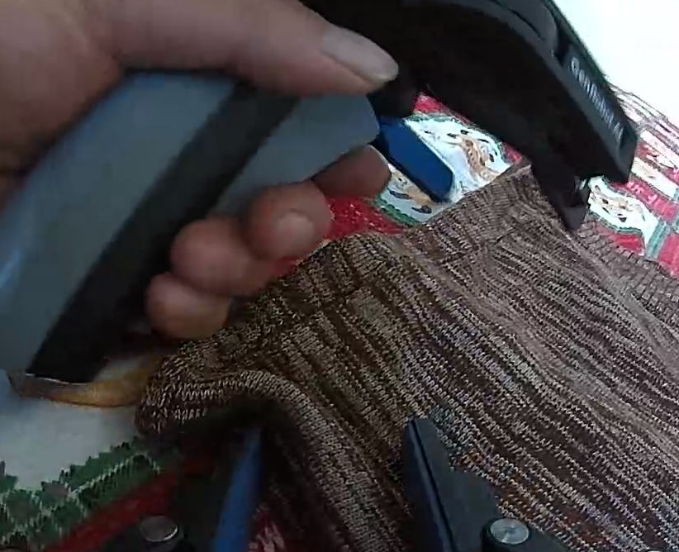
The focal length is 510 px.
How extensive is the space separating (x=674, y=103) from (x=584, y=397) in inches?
83.02

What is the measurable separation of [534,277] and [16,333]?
0.575 feet

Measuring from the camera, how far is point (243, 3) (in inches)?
3.09

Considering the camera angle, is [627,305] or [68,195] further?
[627,305]

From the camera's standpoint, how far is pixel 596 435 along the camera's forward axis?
13.2 centimetres

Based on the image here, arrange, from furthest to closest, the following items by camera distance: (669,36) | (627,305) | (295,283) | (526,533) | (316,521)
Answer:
(669,36), (627,305), (295,283), (316,521), (526,533)

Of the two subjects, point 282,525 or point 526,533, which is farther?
point 282,525

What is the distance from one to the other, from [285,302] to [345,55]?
7.4 centimetres

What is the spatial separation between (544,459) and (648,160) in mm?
527

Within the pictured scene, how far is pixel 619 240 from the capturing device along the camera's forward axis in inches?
11.66

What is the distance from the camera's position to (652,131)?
661mm

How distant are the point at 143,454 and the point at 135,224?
52 mm

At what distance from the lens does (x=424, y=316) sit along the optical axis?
0.149 metres

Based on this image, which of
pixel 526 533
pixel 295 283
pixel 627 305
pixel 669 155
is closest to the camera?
pixel 526 533

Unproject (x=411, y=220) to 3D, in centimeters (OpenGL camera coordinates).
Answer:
(3.2, 2.5, -22.4)

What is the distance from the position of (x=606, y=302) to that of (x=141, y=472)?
0.182 meters

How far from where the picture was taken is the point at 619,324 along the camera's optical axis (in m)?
0.182

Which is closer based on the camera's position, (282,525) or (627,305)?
(282,525)

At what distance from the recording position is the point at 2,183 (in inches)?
3.40

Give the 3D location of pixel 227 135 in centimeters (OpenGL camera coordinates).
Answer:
(-2.3, 3.0, -10.2)

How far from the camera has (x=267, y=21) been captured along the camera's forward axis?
0.264 feet

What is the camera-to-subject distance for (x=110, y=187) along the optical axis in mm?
89

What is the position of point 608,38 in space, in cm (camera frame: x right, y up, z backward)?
(110.4, 98.7, -171.1)
